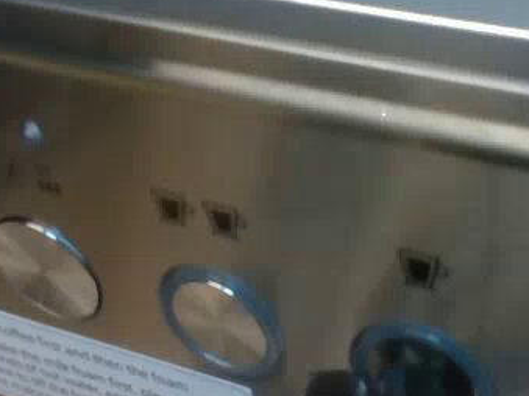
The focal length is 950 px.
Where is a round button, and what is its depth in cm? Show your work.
Position in the image: (38, 259)
Endpoints: (0, 222), (91, 314)
Apparent span = sqrt((91 - 0)^2 + (314 - 222)^2) = 129 px
Actual span ≈ 1.9 cm
Depth = focal length * actual span / apparent span = 950 * 1.9 / 129 = 14.0 cm
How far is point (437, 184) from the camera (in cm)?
10.3
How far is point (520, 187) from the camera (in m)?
0.099
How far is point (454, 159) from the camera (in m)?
0.100
